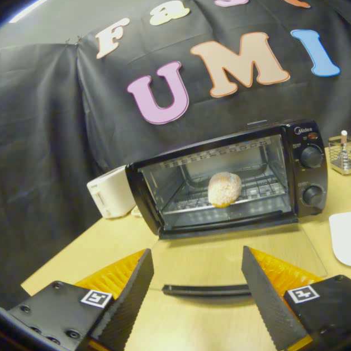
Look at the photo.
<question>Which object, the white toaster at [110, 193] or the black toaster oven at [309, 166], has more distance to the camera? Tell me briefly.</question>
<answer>The white toaster, it's more distant.</answer>
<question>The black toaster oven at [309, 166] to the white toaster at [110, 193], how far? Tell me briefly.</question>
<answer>I get 56.0cm.</answer>
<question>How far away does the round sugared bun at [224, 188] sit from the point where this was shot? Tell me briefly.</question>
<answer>It's roughly 28.6cm from the lens.</answer>
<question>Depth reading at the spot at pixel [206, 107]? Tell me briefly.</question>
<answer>Looks like 71.5cm.</answer>
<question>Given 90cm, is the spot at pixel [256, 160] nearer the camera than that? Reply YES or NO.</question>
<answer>YES</answer>
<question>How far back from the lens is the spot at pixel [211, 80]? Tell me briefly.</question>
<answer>65.6cm from the camera.</answer>
